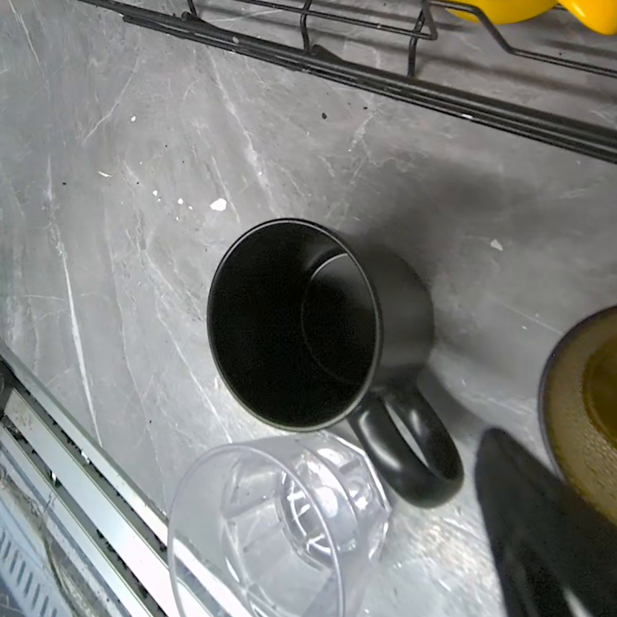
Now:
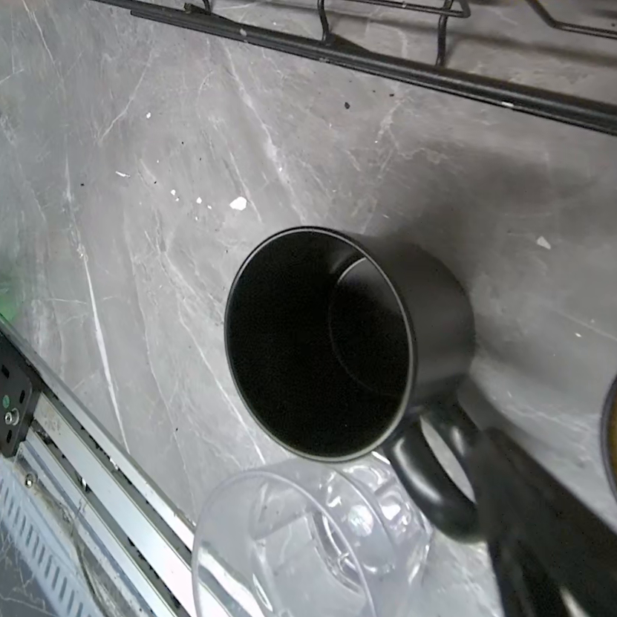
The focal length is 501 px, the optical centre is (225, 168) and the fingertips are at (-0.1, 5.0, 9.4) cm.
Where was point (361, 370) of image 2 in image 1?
[330, 361]
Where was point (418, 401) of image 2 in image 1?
[381, 382]
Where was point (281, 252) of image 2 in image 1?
[263, 242]
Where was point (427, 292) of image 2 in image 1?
[394, 285]
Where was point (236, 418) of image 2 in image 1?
[209, 409]
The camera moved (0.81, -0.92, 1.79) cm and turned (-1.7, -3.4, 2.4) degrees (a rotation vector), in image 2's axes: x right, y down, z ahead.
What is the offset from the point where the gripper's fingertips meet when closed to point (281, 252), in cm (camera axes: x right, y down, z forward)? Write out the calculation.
Match in image 1: (263, 242)
Lens distortion: small
Without the rotation = (263, 242) rotated by (1.7, 3.4, -2.4) degrees = (296, 225)
Shift in y = 225 - 252 = -27 px
Pixels from centre = 225 - 168 = 57 px
Depth = (focal length · move down - pixels from centre · move ahead) / shift = (501 · (-0.92) - 57 · 1.79) / (-27) = (-460.92 - 102.03) / (-27) = -562.95 / (-27) = 20.9 cm
Right of the camera ≈ 2.3 cm
Down from the camera ≈ 3.3 cm
Offset = (right, down, depth) - fingertips = (2.3, 3.3, 20.9) - (-0.1, 5.0, 9.4) = (2.4, -1.7, 11.5) cm
Is that point where the fingertips would close? no
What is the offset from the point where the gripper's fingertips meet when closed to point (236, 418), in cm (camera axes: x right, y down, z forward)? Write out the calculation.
Match in image 1: (209, 409)
Lens distortion: small
Without the rotation = (209, 409) rotated by (1.7, 3.4, -2.4) degrees = (248, 391)
Shift in y = 391 - 418 = -27 px
Pixels from centre = 391 - 168 = 223 px
Depth = (focal length · move down - pixels from centre · move ahead) / shift = (501 · (-0.92) - 223 · 1.79) / (-27) = (-460.92 - 399.17) / (-27) = -860.09 / (-27) = 31.9 cm
Right of the camera ≈ 0.7 cm
Down from the camera ≈ 15.0 cm
Offset = (right, down, depth) - fingertips = (0.7, 15.0, 31.9) - (-0.1, 5.0, 9.4) = (0.8, 10.0, 22.5) cm
Is that point where the fingertips would close? no
